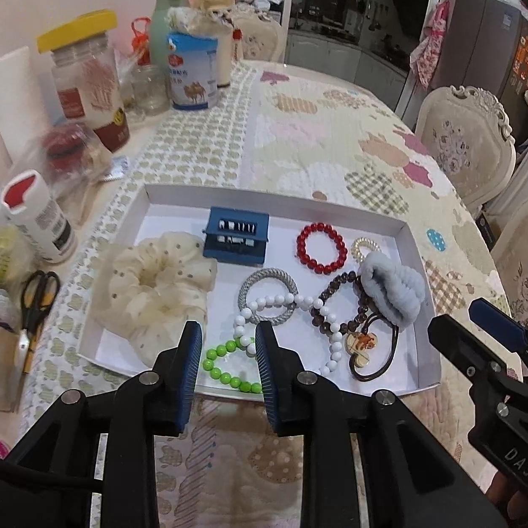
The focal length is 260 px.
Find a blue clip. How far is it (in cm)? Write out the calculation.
Pixel: (236, 236)
Opposite edges: (204, 232), (267, 240)
Apparent span = sqrt((267 - 204)**2 + (240 - 232)**2) = 64 px
Real span ~ 6.2 cm
Depth = focal length * real span / apparent span = 260 * 6.2 / 64 = 25.2 cm
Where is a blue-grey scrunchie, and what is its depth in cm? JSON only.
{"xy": [394, 291], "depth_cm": 21.8}
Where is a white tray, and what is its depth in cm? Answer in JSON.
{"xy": [390, 236], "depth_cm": 30.2}
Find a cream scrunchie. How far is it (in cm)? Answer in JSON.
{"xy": [153, 286], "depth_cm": 22.3}
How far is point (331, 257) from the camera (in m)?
0.280
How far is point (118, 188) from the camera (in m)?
0.338
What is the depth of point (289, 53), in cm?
229.3
